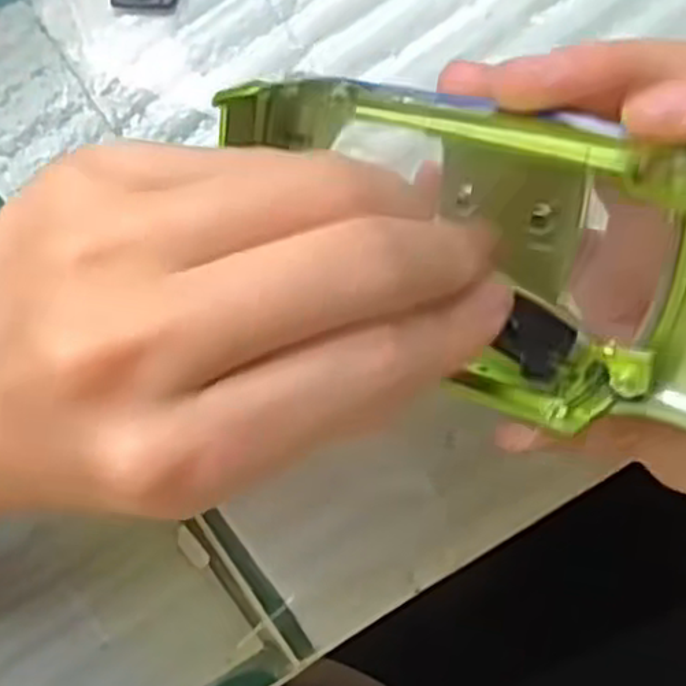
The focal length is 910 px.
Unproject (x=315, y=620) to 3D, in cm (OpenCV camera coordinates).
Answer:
(-0.8, 8.1, 25.6)

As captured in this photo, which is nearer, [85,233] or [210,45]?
[85,233]

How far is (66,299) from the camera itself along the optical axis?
13.6 cm

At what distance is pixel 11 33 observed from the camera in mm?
251

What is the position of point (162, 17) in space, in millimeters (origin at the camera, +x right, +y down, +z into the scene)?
(-49, -86, 251)

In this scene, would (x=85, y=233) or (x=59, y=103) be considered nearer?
(x=85, y=233)

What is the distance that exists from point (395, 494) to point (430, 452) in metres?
0.016

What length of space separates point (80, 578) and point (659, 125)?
186 mm

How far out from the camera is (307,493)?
256mm

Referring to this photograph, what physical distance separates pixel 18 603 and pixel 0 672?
2.2 cm

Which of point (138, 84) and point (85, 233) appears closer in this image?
point (85, 233)

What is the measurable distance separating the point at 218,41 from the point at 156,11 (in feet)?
0.059

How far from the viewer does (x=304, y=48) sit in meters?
0.256

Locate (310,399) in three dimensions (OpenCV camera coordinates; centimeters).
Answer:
(-0.5, 0.9, 14.1)

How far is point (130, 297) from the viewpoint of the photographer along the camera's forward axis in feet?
0.439

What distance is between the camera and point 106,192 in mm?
145

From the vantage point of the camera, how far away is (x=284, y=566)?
0.256 meters

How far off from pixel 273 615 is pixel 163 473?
0.447 feet

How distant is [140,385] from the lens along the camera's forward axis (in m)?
0.132

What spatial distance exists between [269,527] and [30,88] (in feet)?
0.454

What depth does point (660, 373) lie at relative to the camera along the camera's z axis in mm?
182
